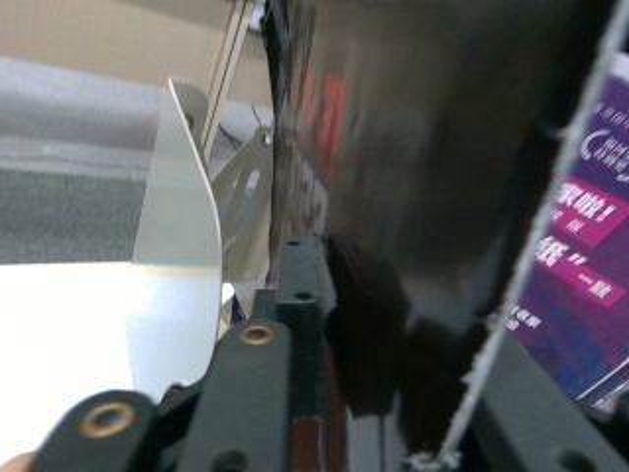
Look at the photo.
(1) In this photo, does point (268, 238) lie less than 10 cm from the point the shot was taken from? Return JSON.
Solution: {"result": false}
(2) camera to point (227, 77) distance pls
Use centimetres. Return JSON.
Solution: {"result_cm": 147.4}
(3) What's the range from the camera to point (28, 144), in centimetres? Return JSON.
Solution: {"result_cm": 144.2}
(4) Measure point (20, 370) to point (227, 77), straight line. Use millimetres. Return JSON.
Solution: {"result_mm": 1389}
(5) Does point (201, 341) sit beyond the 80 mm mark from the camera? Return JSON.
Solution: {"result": true}
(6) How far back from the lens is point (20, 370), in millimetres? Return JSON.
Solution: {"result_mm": 241}
